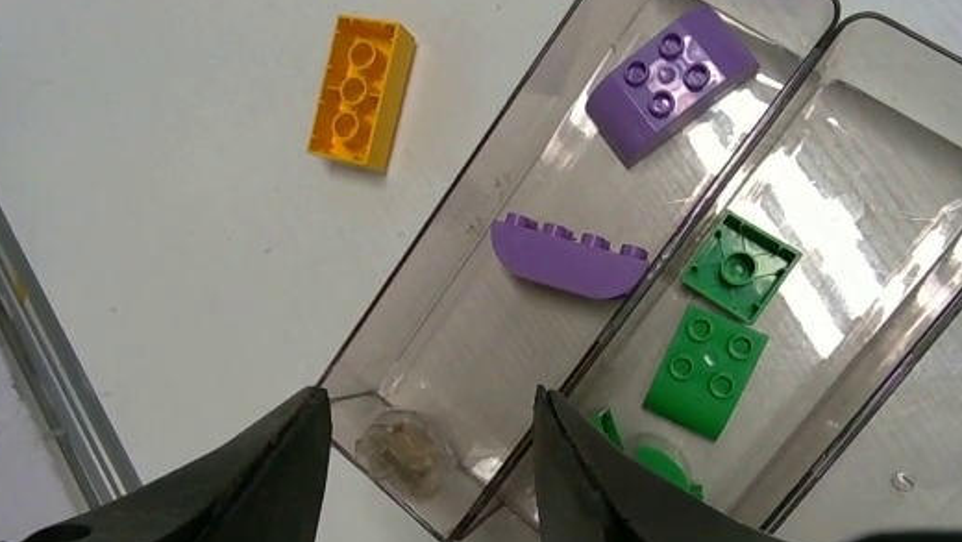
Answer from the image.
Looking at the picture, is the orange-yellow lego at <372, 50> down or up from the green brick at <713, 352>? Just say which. Up
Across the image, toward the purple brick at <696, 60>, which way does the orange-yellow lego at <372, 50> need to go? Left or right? Right
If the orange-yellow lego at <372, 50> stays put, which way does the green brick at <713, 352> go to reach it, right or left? Left
